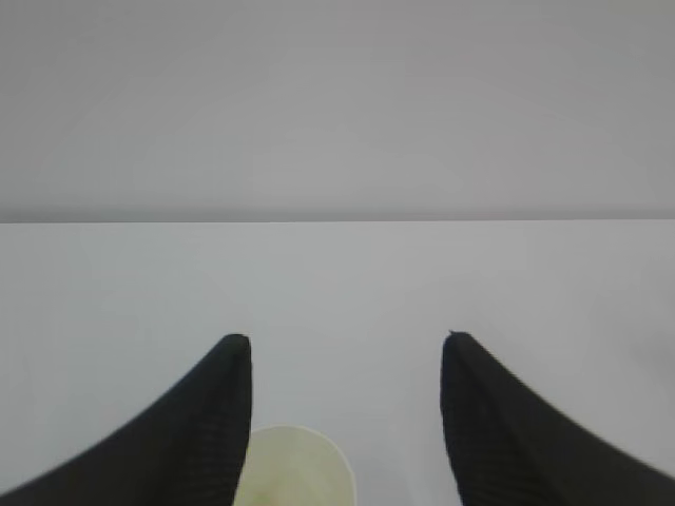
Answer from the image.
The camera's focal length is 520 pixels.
forward reach from the jaw tips to the paper cup:
4.4 inches
left/right shift for the paper cup:
Left by 1.0 inches
in-hand camera vertical offset from the gripper's centerline to the paper cup:
Down by 5.5 inches
